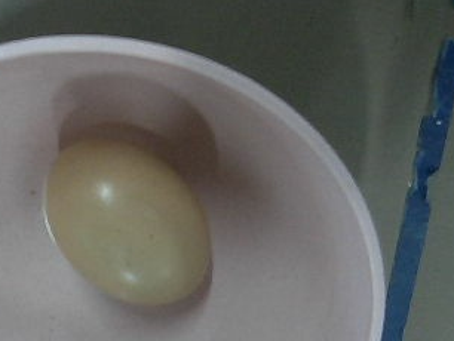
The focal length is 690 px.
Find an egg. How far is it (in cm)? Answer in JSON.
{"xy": [125, 218], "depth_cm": 19.4}
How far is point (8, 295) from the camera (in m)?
0.234
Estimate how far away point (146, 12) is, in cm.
20.9
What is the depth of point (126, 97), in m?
0.199
